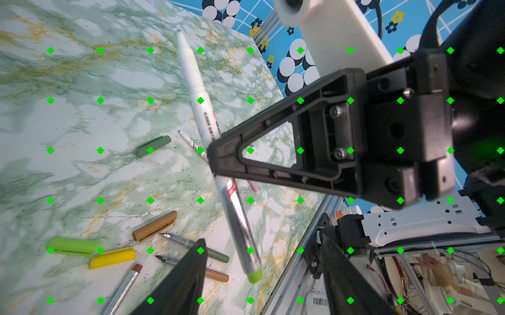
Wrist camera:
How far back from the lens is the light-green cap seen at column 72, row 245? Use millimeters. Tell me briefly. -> That's 191mm.
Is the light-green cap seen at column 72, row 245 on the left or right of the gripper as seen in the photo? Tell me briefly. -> Easy: left.
